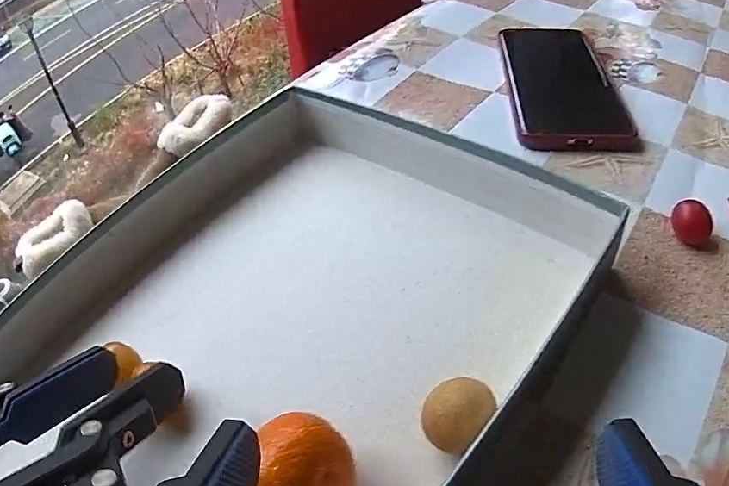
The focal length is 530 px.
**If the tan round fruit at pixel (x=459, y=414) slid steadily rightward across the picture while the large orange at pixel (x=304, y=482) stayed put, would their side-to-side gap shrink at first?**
no

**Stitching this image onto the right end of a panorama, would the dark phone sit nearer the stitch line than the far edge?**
no

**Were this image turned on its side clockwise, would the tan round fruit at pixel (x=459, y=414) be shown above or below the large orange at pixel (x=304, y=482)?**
below

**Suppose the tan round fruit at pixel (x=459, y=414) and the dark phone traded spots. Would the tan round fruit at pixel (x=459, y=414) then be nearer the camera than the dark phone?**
no

